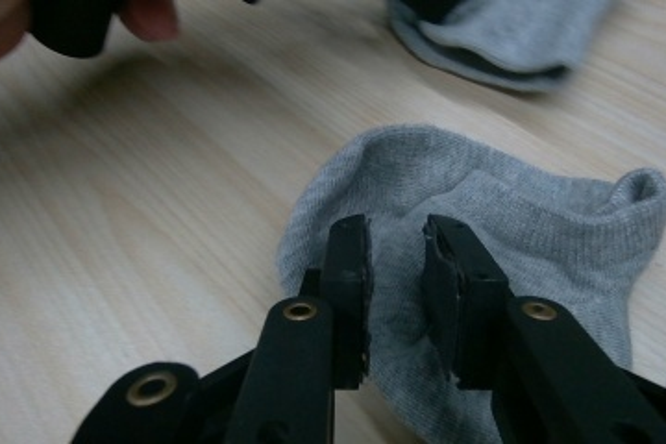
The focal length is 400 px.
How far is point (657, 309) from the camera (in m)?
0.11
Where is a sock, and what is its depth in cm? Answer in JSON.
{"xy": [511, 43], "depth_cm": 13.9}
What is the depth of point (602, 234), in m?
0.10
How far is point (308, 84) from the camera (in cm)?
15.3
